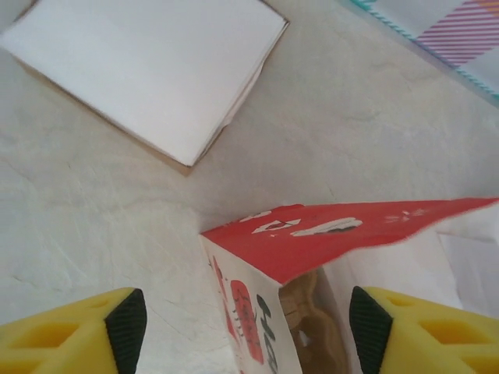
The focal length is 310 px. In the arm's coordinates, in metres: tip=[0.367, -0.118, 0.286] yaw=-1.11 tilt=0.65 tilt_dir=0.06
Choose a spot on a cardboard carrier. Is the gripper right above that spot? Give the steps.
Cardboard carrier: at (312, 319)
Spot straight below the gripper: (180, 249)
Offset right in the image: about 0.143 m
Offset up in the image: about -0.079 m
Image right, in the arm's axes = (cos(yaw), sin(yaw)) = (cos(-1.11), sin(-1.11)) = (0.445, -0.896)
Image up, in the arm's axes = (-sin(yaw), cos(yaw)) = (0.896, 0.445)
Move = offset right * image right + offset up * image up = 0.143 * (0.445, -0.896) + (-0.079) * (0.896, 0.445) = (-0.007, -0.163) m
Target = tip + move = (0.367, -0.118) + (-0.007, -0.163) = (0.360, -0.281) m
Length of the move = sqrt((-0.007)^2 + (-0.163)^2) = 0.163 m
Lined up (within 0.02 m)? 0.163 >= 0.02, so no
